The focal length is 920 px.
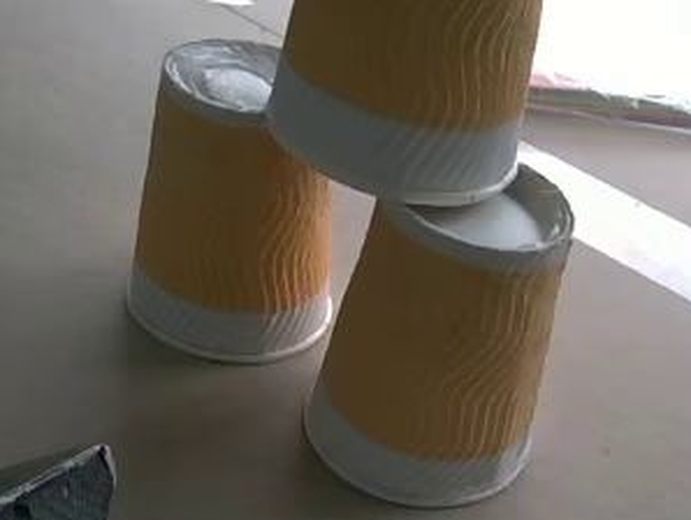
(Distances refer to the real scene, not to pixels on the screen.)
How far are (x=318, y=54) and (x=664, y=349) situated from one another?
0.189m

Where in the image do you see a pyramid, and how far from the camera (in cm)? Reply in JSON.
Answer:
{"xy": [393, 161], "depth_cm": 21.5}

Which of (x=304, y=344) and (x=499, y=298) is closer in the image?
(x=499, y=298)

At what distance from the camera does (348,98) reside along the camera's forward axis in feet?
0.701

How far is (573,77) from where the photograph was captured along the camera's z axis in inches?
19.98

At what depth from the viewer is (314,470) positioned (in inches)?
10.02

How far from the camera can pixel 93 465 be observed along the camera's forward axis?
3.65 inches

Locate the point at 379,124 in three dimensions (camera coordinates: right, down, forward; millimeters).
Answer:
(8, -30, 213)

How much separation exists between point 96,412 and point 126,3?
1.077 feet

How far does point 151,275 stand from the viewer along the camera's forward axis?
0.286m

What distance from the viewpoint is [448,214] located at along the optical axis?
0.750 ft

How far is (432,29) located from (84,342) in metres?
0.146

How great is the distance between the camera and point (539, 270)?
22.7 cm

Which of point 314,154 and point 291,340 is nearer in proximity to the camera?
point 314,154

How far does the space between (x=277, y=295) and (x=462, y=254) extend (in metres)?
0.079

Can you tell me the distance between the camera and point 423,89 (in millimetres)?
209

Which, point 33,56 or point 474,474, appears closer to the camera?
point 474,474

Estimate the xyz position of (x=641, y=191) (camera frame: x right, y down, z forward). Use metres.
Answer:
(0.141, -0.032, 0.441)
